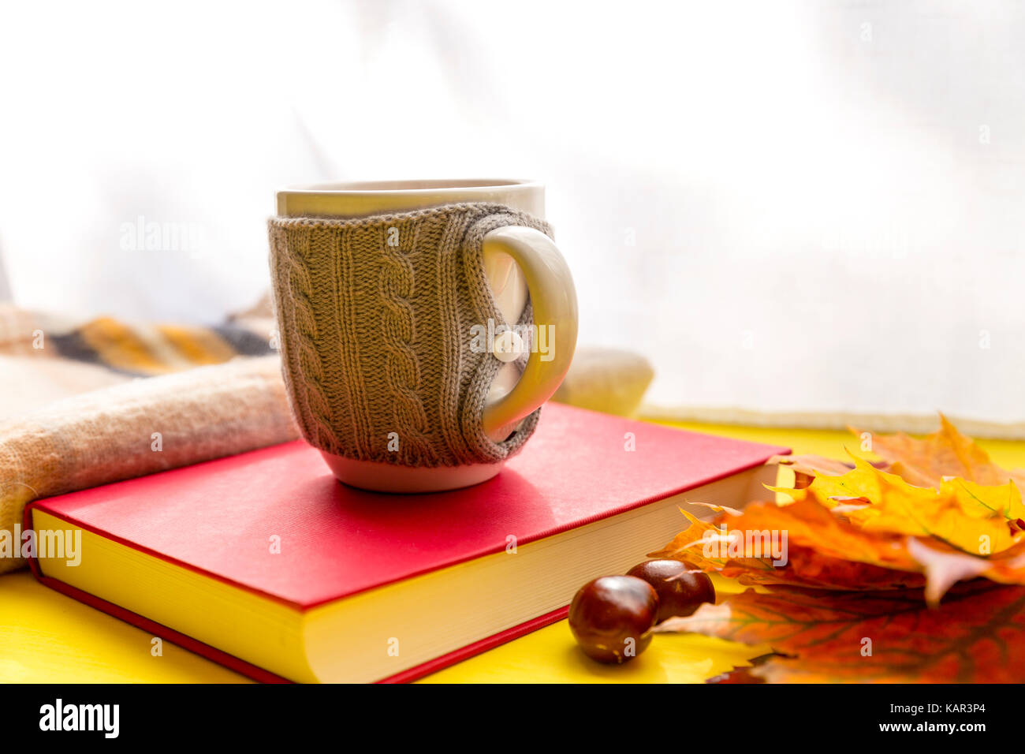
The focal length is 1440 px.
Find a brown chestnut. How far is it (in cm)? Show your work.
Location: (614, 617)
Edges: (583, 651), (646, 582)
Apparent span = √((646 - 583)² + (651 - 582)²) = 93 px
Actual span ≈ 2.7 cm
Depth = focal length · actual span / apparent span = 1440 · 2.7 / 93 = 41.8 cm
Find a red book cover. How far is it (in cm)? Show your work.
Location: (379, 521)
Edges: (36, 567), (784, 449)
Apparent span = √((784 - 36)² + (567 - 449)²) = 757 px
Actual span ≈ 24.9 cm
Depth = focal length · actual span / apparent span = 1440 · 24.9 / 757 = 47.4 cm
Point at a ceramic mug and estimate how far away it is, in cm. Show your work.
Location: (508, 293)
Edges: (447, 183), (493, 475)
Apparent span = √((493 - 447)² + (475 - 183)²) = 296 px
Actual span ≈ 9.4 cm
Depth = focal length · actual span / apparent span = 1440 · 9.4 / 296 = 45.7 cm
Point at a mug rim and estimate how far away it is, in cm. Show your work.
Location: (406, 195)
Edges: (277, 201), (543, 191)
Apparent span = √((543 - 277)² + (201 - 191)²) = 266 px
Actual span ≈ 8.5 cm
Depth = focal length · actual span / apparent span = 1440 · 8.5 / 266 = 46.0 cm
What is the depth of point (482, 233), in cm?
44.6
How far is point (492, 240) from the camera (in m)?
0.443
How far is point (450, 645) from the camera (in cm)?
42.1
